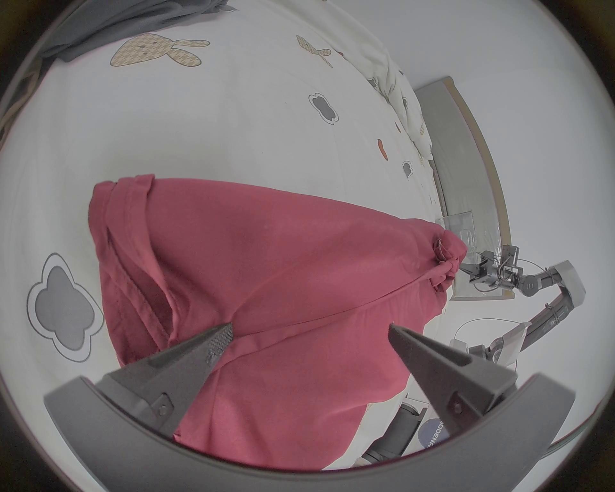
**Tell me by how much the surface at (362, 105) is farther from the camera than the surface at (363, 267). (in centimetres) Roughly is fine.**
10cm

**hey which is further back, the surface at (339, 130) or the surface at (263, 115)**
the surface at (339, 130)

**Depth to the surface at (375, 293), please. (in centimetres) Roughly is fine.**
15cm

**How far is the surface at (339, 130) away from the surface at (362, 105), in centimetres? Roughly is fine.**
16cm

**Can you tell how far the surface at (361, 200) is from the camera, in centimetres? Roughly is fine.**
18cm

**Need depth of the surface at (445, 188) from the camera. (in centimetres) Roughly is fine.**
81cm

